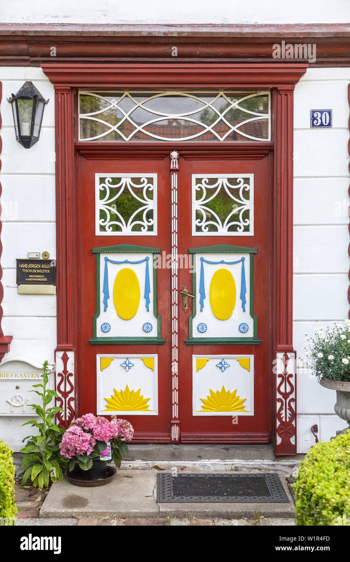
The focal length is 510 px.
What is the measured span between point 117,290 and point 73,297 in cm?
43

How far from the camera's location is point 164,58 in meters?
4.54

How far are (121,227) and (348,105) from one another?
2.33m

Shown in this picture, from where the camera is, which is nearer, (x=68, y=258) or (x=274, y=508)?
(x=274, y=508)

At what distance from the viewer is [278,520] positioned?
3.69 meters

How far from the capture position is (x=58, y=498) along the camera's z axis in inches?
153

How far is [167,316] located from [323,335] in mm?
1424

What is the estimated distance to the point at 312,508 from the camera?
99.2 inches

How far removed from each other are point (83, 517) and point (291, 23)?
4.44 meters

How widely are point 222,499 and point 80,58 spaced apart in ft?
12.7

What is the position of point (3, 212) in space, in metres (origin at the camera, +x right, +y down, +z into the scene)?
(-1.56, -0.62, 4.63)

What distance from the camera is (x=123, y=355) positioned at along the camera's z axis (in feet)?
15.8

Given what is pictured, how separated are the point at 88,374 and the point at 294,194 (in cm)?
253

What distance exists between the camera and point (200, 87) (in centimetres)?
465

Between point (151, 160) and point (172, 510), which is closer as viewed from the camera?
point (172, 510)

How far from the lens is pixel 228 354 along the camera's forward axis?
4816 millimetres

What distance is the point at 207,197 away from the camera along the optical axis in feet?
15.8

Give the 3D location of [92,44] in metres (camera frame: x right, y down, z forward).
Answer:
(-0.73, -2.07, 4.48)

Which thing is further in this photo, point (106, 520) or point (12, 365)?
point (12, 365)

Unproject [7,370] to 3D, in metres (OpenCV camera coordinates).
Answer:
(-1.51, 0.81, 4.62)

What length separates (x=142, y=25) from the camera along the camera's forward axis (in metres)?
4.46
